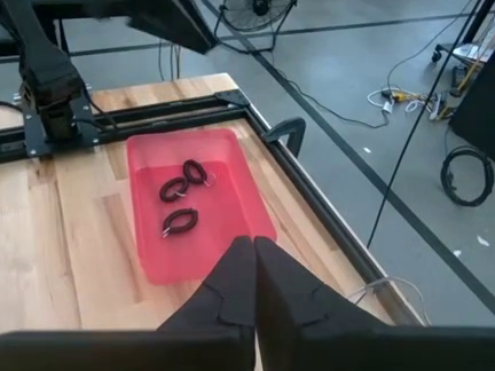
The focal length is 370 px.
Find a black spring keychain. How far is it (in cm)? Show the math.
Location: (172, 229)
Endpoints: (162, 226), (197, 217)
Apparent size = √((197 - 162)² + (226 - 217)²) = 36 px
Physical size ≈ 5.6 cm
Depth = focal length × physical size / apparent size = 370 × 5.6 / 36 = 57.6 cm
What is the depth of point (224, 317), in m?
0.06
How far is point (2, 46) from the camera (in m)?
0.84
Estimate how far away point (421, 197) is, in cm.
188.5
